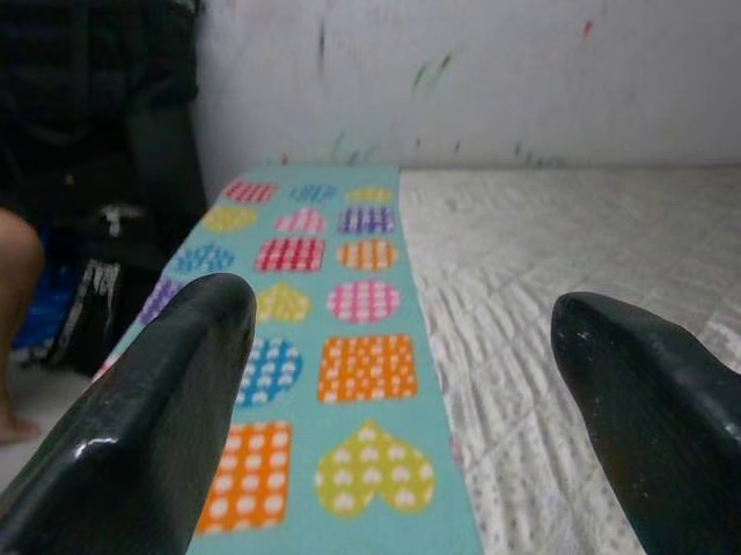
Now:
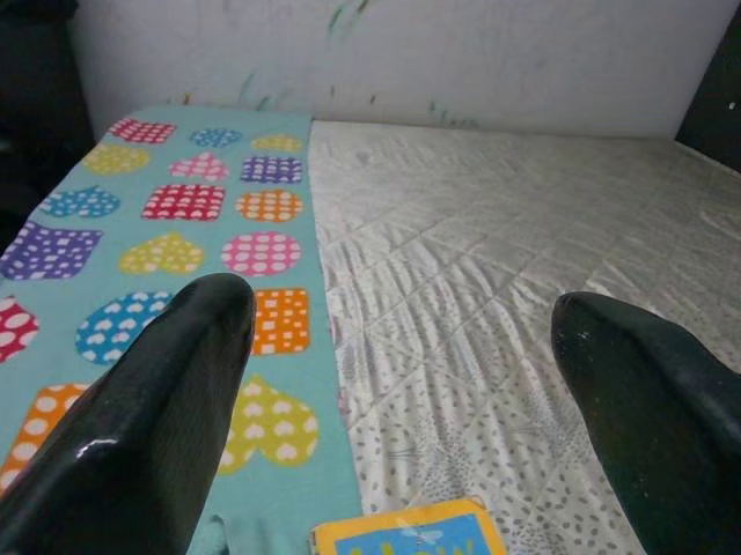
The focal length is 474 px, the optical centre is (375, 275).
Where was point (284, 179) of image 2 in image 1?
[378, 228]
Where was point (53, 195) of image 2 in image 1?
[179, 253]
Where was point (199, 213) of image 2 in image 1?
[303, 264]
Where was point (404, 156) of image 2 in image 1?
[493, 200]
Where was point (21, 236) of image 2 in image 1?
[156, 290]
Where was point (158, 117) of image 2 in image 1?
[261, 178]
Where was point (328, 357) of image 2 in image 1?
[436, 403]
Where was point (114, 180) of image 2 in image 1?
[228, 238]
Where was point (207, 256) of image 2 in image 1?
[314, 304]
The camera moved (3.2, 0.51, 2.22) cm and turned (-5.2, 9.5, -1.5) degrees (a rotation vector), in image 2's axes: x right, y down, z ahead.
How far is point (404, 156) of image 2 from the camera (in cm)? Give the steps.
Same point in image 1: (493, 200)
Lens distortion: small
Without the rotation = (493, 200) rotated by (5.2, -9.5, 1.5) degrees = (416, 160)
Disparity in x = 416 - 404 = 12 px
Pixels from centre = 416 - 375 = 41 px
Depth = (focal length · move right - pixels from centre · move ahead) / disparity = (474 · 3.2 - 41 · 2.22) / 12 = (1516.8 - 91.02) / 12 = 1425.78 / 12 = 118.8 cm
